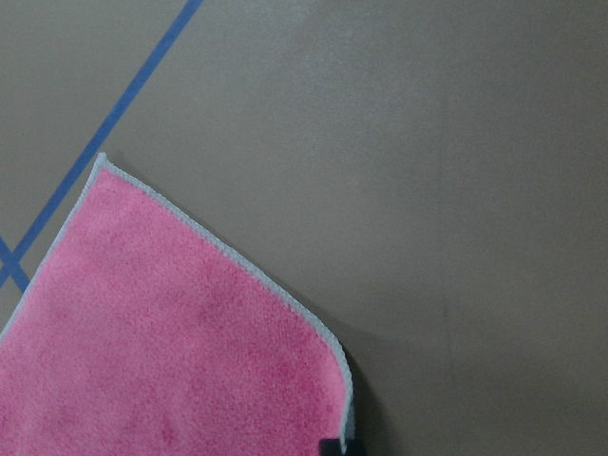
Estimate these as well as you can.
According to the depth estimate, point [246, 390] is 21.3 cm from the camera.
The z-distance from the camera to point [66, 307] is 26.6 cm.
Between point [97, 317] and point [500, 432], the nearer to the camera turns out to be point [500, 432].
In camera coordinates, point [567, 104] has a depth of 18.3 cm.
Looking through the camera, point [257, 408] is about 21.0 cm away.
